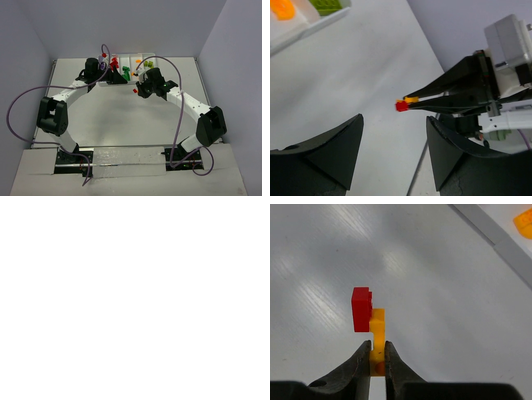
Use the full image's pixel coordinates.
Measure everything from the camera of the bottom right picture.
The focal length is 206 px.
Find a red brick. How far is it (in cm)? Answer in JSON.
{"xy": [362, 309], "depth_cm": 12.3}
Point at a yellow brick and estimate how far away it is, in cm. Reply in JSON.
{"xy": [378, 333], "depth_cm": 13.0}
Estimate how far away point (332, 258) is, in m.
0.289
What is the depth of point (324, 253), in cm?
29.0
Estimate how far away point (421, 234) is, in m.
0.277
